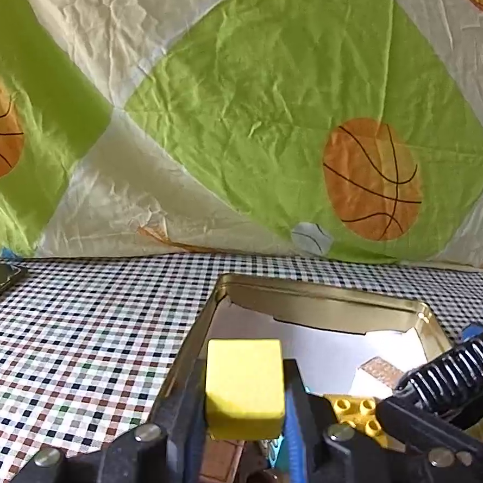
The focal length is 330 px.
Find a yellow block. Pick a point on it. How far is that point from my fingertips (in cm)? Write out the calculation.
Where the fingertips would meet: at (243, 372), depth ≈ 13.1 cm
Yellow block: at (244, 387), depth ≈ 10.0 cm
Forward = object depth − fingertip depth = 10.0 − 13.1 = -3.1 cm
Right of the fingertips ≈ 0.1 cm
Down from the fingertips ≈ -0.3 cm
Distance = √(forward² + right² + down²) = √((-3.1)² + 0.1² + (-0.3)²) = 3.1 cm
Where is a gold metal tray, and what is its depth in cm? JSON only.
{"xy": [311, 290], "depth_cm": 29.6}
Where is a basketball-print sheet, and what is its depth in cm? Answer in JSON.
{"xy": [254, 77], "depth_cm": 31.6}
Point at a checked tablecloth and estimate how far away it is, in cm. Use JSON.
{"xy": [53, 365], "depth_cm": 23.9}
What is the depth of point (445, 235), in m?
0.43
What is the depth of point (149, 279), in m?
0.39
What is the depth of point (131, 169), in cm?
37.1
